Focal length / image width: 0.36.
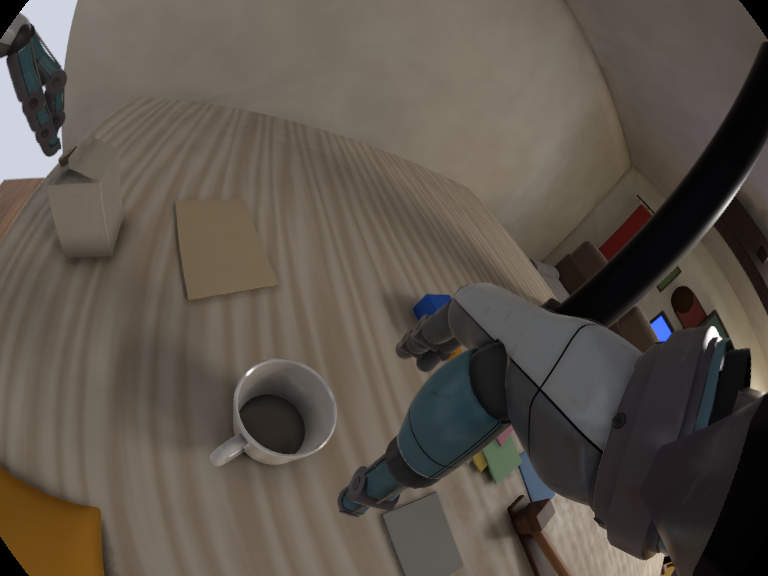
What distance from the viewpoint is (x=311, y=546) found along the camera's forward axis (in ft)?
0.624

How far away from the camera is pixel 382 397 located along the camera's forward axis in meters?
0.366

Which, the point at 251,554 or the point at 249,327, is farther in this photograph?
the point at 249,327

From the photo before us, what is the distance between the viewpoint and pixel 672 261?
49.9 centimetres

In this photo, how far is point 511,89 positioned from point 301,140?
6.210 feet

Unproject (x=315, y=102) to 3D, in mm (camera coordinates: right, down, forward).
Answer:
(-417, -1129, 1380)

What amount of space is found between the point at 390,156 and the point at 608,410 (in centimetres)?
125.9

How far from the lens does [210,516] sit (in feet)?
0.537

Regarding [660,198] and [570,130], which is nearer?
[570,130]

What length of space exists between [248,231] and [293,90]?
54.41 inches

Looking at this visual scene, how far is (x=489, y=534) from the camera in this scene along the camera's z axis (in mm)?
274

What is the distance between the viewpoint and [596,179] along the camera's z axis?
302.0 centimetres

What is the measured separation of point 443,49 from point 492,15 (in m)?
0.481

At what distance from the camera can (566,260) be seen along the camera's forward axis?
236.3cm

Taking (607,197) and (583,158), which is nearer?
(583,158)

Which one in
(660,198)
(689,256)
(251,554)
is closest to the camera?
(251,554)

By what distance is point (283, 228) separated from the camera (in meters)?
0.486

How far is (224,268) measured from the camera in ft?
1.173

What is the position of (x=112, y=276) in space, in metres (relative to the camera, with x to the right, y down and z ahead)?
(-0.370, -0.016, 0.245)

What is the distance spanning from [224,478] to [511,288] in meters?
0.908

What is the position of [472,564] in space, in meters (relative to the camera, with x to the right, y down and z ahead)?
(0.124, 0.386, 0.231)

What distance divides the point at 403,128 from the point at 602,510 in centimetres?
207.9

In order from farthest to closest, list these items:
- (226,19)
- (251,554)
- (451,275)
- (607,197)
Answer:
(607,197) → (226,19) → (451,275) → (251,554)
